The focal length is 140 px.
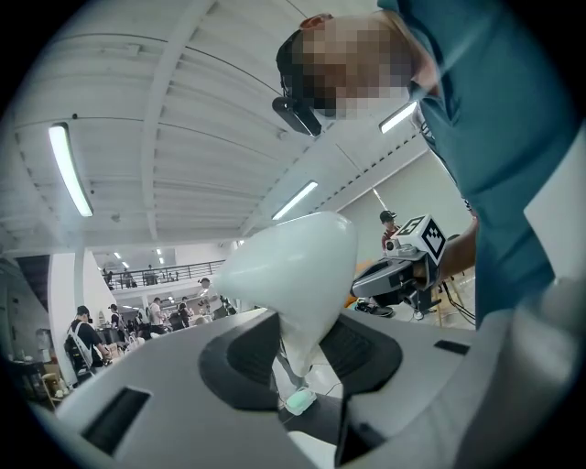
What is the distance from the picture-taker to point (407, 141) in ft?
7.492

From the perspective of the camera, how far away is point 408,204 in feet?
8.833

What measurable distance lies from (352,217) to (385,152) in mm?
1827

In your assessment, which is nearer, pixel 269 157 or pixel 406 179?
pixel 269 157

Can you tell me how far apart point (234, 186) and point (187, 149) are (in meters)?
0.967

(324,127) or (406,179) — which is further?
(406,179)

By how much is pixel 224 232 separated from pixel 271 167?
1850 mm

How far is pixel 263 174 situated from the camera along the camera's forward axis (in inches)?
83.47

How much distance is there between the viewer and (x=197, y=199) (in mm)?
1968

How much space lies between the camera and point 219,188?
1986 mm

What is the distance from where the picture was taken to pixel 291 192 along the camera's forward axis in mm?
2931

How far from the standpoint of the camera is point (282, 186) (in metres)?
2.601

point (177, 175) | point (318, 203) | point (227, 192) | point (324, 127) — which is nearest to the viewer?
point (177, 175)

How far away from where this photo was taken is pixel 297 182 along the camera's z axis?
2653 millimetres

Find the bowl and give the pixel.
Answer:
[293,266]

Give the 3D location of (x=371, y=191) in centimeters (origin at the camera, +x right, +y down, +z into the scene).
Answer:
(193.4, -115.0, 319.2)

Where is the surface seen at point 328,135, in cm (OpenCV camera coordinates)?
(48.1, -150.6, 174.7)

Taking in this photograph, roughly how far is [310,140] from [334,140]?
426 mm
